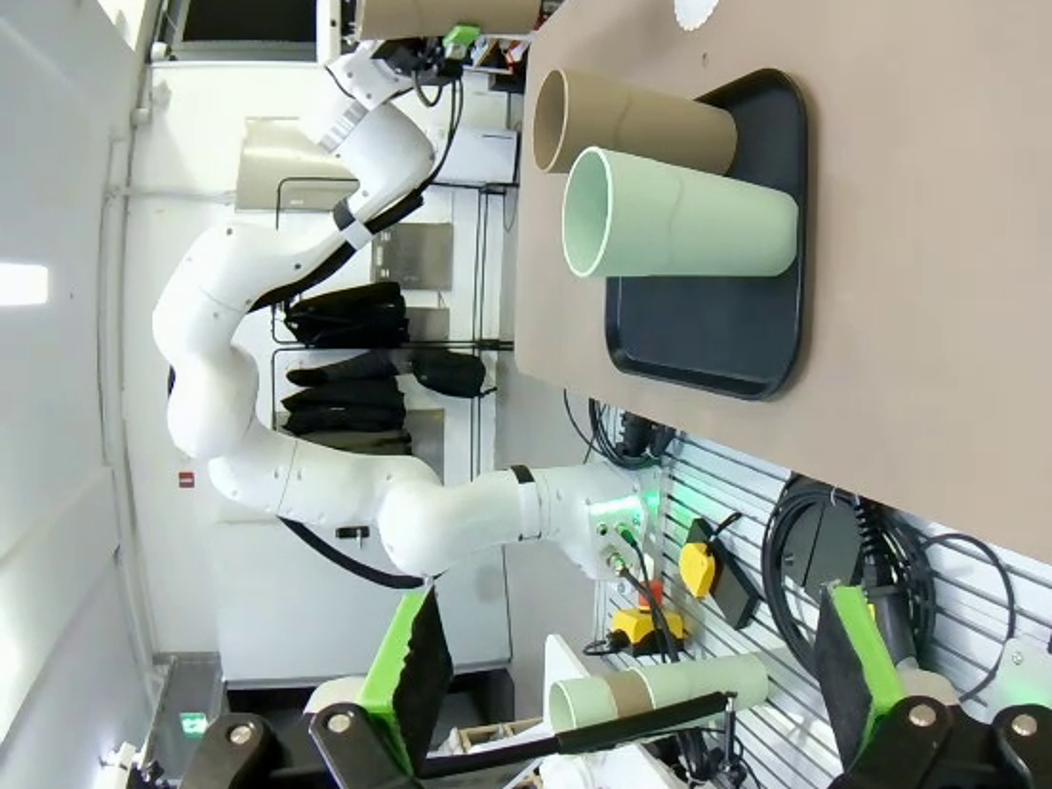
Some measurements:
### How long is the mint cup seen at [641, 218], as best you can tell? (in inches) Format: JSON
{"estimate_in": 6.7}

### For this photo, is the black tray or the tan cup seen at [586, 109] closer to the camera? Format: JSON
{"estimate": "tan cup"}

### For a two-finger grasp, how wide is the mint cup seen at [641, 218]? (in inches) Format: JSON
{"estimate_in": 2.9}

